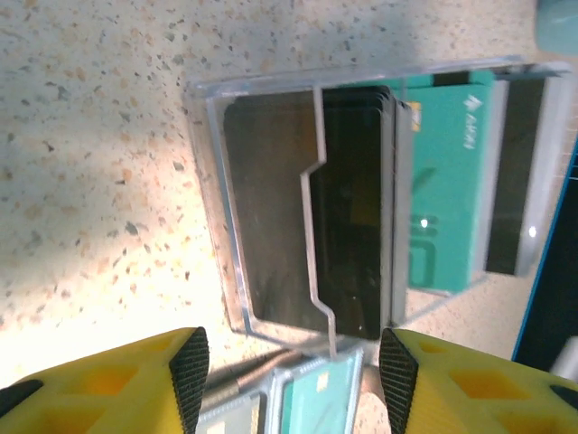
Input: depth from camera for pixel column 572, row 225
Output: 53.9 cm
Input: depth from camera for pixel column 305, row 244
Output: 12.2 cm
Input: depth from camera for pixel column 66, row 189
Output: 10.3 cm
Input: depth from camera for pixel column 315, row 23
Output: 14.8 cm
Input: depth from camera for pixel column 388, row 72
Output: 18.7 cm
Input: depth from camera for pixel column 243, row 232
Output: 14.1 cm
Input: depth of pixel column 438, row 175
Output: 13.6 cm
